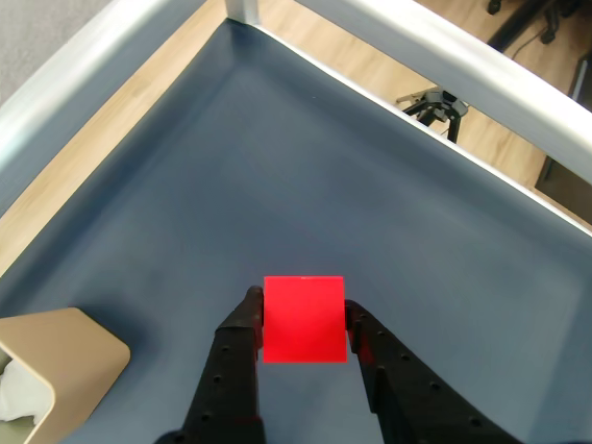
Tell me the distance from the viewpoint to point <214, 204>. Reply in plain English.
Its depth is about 23.8 cm.

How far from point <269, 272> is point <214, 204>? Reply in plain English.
The distance is about 8.1 cm.

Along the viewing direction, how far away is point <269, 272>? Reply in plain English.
Close to 23.3 cm.

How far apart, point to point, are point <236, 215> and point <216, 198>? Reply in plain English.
approx 2.4 cm

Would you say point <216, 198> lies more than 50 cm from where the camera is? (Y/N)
N.

